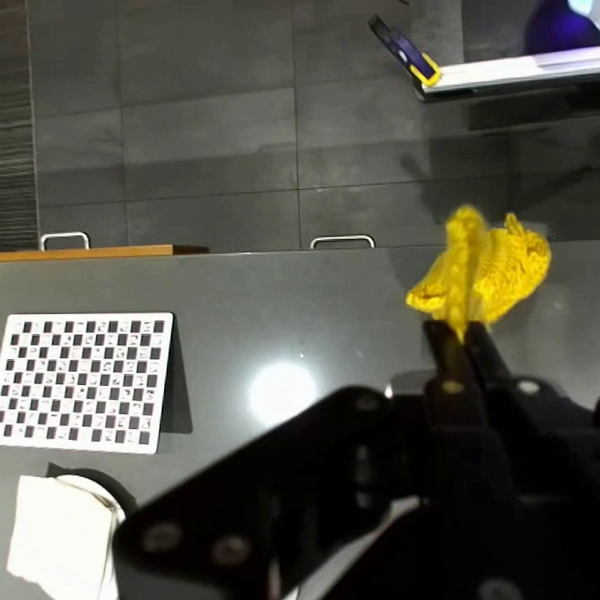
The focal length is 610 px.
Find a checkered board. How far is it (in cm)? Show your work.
Pixel: (78, 386)
Edges: (74, 449), (82, 314)
Span in pixels = √((82 − 74)² + (449 − 314)²) = 135 px
Real span ≈ 20.4 cm
Depth = focal length × real span / span in pixels = 610 × 20.4 / 135 = 92.2 cm
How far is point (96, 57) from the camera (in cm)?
200.6
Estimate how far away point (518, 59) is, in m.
0.80
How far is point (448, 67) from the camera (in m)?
0.82
